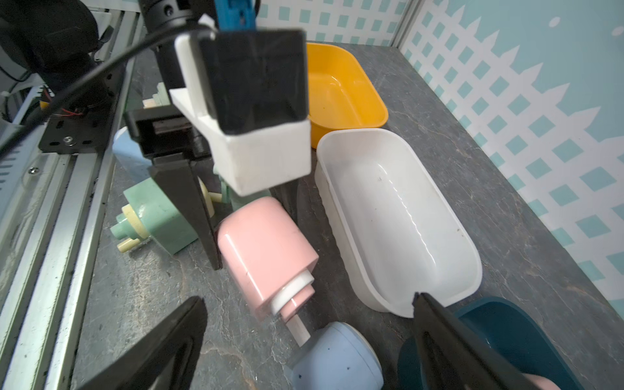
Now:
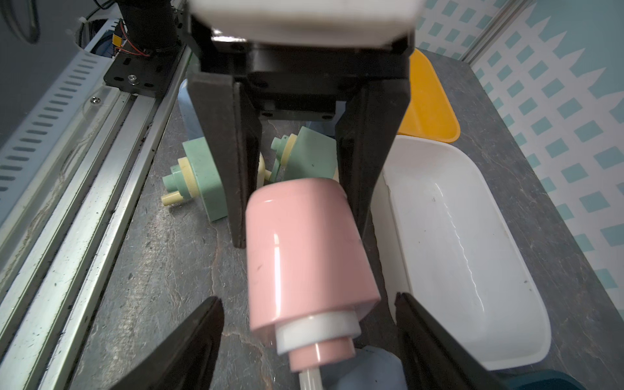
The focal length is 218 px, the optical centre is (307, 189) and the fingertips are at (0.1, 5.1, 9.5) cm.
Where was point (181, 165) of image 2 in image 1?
[125, 213]
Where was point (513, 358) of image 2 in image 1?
[457, 294]
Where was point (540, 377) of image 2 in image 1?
[475, 304]
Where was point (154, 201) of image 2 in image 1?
[112, 251]
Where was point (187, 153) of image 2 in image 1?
[128, 200]
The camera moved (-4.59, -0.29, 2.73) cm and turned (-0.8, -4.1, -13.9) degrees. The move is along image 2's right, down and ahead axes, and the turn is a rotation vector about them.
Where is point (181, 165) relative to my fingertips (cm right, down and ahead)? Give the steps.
Same point in image 1: (125, 213)
Lens distortion: small
Without the rotation = (125, 213) rotated by (0.8, 4.1, 13.9) degrees = (150, 169)
Shift in x = 150 - 181 = -31 px
Pixels from centre = 150 - 307 = -157 px
Depth = (focal length * move right - pixels from centre * move ahead) / shift = (218 * (-4.59) - (-157) * 2.73) / (-31) = (-1000.62 - (-428.61)) / (-31) = -572.01 / (-31) = 18.5 cm
Right of the camera ~ -10.7 cm
Down from the camera ~ -1.8 cm
Offset = (right, down, depth) - fingertips = (-10.7, -1.8, 18.5) - (0.1, 5.1, 9.5) = (-10.8, -6.9, 9.0) cm
Would the fingertips close on that exact spot? no
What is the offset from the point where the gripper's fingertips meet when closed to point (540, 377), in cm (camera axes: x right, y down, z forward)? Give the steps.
Same point in image 1: (475, 304)
Lens distortion: small
Without the rotation = (475, 304) rotated by (0.8, 4.1, 13.9) degrees = (465, 347)
Shift in x = 465 - 540 = -75 px
Pixels from centre = 465 - 307 = 158 px
Depth = (focal length * move right - pixels from centre * move ahead) / shift = (218 * (-4.59) - 158 * 2.73) / (-75) = (-1000.62 - 431.34) / (-75) = -1431.96 / (-75) = 19.1 cm
Right of the camera ~ 20.4 cm
Down from the camera ~ 15.4 cm
Offset = (right, down, depth) - fingertips = (20.4, 15.4, 19.1) - (0.1, 5.1, 9.5) = (20.3, 10.3, 9.6) cm
Would the fingertips close on that exact spot? no
